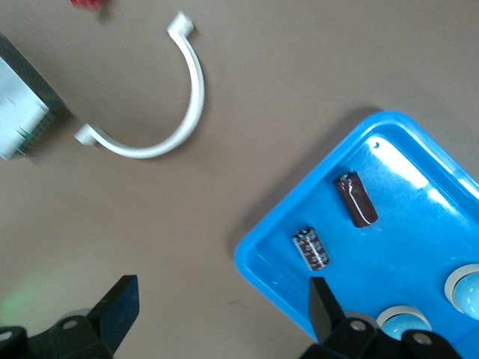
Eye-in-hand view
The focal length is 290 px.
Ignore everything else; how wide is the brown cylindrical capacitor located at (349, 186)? 2.7 cm.
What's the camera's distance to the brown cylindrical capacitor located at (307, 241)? 34.0 cm.
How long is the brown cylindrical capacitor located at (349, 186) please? 6.4 cm.
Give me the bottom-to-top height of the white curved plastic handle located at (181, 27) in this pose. 2.6 cm.
